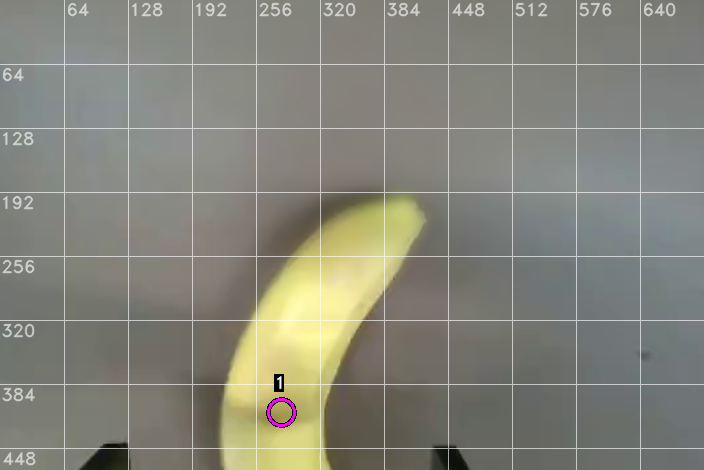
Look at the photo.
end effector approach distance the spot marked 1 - 3.6 cm
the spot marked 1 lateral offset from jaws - Left: 0.3 cm
